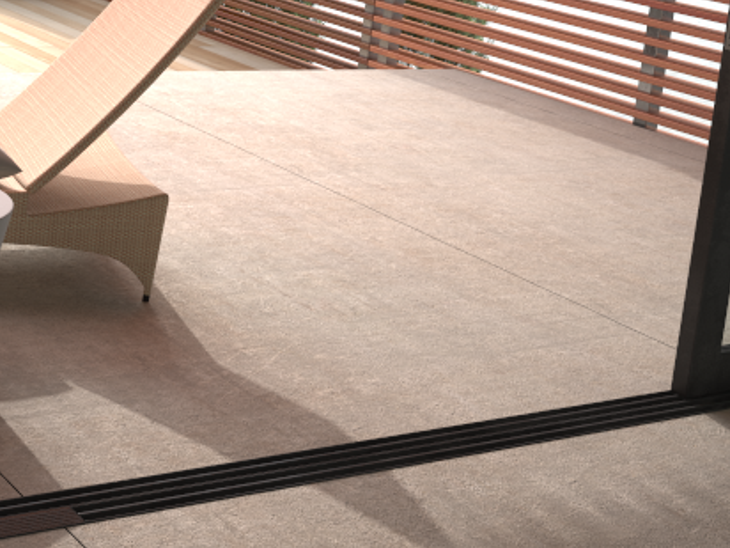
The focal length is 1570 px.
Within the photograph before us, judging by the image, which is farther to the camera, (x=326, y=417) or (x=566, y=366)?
(x=566, y=366)

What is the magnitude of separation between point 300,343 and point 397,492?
2.78 ft

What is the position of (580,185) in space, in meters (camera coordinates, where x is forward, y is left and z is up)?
(6.05, -0.80, 0.34)

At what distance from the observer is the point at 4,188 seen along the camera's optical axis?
153 inches

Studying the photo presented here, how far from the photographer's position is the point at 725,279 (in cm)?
389

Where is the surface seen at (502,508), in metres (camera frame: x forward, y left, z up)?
(3.20, -0.26, -0.44)

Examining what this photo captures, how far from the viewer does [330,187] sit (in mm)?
5525

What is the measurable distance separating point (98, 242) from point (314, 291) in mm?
678

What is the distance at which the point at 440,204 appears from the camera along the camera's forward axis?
5.49m

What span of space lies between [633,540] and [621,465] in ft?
1.15

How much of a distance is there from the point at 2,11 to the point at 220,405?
7.24m

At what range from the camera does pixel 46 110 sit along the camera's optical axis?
427cm

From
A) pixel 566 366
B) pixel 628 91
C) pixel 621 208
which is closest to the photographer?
pixel 566 366

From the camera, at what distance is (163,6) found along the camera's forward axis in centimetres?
419

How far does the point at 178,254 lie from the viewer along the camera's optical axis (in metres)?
4.53

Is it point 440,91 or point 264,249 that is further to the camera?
point 440,91

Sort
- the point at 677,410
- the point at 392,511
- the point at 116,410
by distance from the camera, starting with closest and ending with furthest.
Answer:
the point at 392,511
the point at 116,410
the point at 677,410

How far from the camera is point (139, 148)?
5704mm

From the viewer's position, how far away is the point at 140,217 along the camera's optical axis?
401 centimetres

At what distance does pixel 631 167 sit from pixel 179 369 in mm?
3232

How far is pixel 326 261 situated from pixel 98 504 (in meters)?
1.82

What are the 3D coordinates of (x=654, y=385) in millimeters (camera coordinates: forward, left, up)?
(4057, -701, -260)
